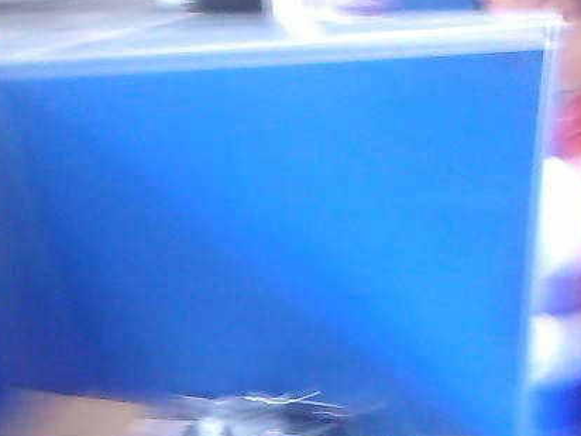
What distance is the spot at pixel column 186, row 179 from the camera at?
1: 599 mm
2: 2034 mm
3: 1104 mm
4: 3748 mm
1
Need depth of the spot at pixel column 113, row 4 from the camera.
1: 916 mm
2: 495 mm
1
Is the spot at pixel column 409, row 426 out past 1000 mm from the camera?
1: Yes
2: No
2
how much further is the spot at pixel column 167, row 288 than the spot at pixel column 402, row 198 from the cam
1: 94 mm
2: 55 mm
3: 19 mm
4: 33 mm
1
